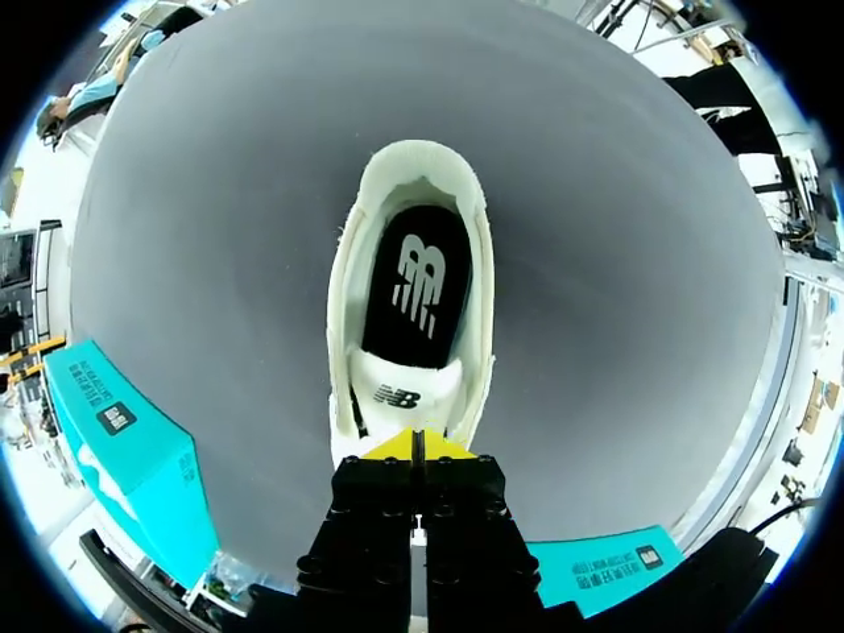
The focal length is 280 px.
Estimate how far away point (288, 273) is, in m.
0.209
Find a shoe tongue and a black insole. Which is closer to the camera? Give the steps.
Shoe tongue: at (400, 396), depth ≈ 11.8 cm
Black insole: at (423, 257), depth ≈ 16.3 cm
Comparison: 11.8 < 16.3
Closer: shoe tongue
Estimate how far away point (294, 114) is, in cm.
18.3
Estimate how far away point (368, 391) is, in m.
0.122
